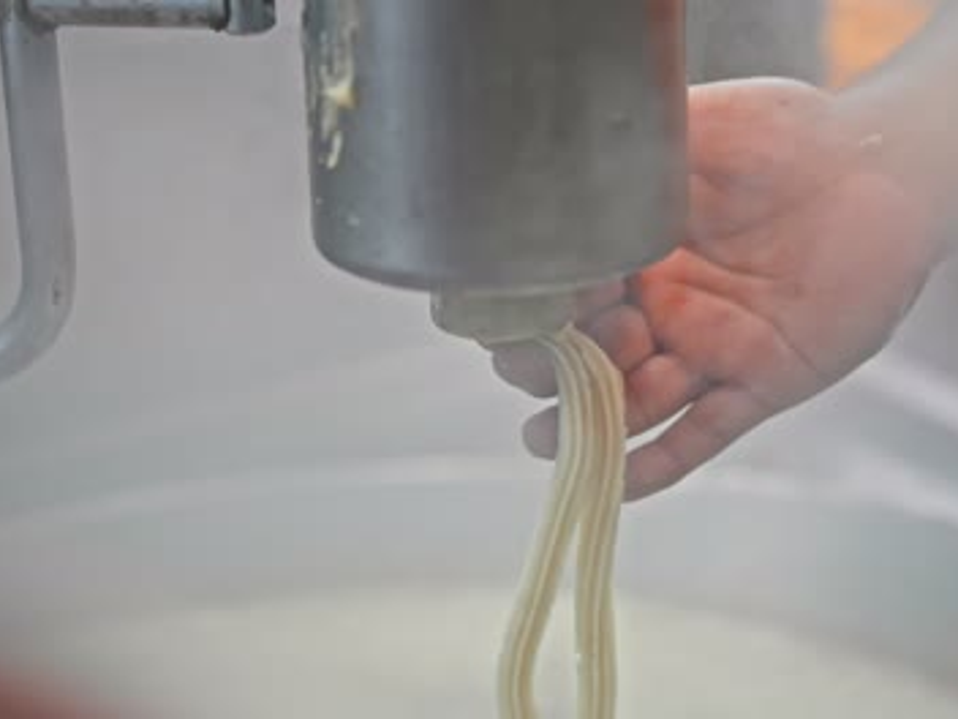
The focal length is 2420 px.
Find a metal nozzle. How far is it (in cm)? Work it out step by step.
Position in the image: (502, 314)
Edge pixels: (434, 317), (572, 314)
Size in pixels = √((572 - 434)² + (317 - 314)²) = 138 px
True size ≈ 5.0 cm
Distance = focal length · true size / size in pixels = 2420 · 5.0 / 138 = 87.7 cm
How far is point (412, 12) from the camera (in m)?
0.81
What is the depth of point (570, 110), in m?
0.82
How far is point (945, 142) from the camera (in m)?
1.23
